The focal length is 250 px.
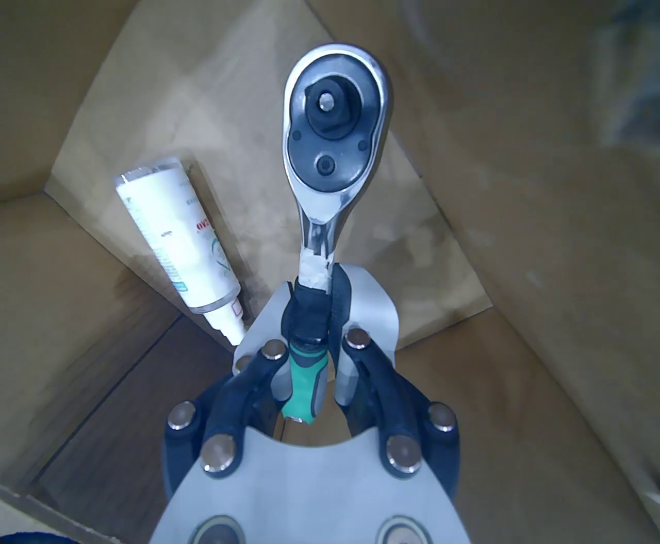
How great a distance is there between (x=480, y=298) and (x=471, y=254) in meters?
0.047

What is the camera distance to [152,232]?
14.3cm

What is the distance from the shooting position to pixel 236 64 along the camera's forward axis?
128 mm

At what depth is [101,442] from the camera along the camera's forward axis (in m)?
0.135

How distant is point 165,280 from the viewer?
0.205 metres

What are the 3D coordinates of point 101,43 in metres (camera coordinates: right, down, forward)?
(-0.116, -0.122, 0.114)

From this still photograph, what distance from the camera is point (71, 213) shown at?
0.599 ft

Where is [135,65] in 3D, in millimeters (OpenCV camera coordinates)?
(-108, -121, 131)

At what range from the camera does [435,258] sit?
17.2cm

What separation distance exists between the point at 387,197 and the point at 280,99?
8.4 cm

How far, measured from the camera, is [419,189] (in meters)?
0.151

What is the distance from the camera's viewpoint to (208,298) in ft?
0.550

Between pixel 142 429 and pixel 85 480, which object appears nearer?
pixel 85 480

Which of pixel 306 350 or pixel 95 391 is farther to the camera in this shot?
pixel 95 391

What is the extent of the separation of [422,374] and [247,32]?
0.244 metres

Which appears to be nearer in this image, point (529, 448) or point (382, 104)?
point (382, 104)

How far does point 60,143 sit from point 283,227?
164 mm

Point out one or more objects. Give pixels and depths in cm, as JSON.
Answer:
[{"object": "ratchet wrench", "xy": [332, 138], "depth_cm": 7.7}, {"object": "white tube", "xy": [174, 237], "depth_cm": 14.7}]
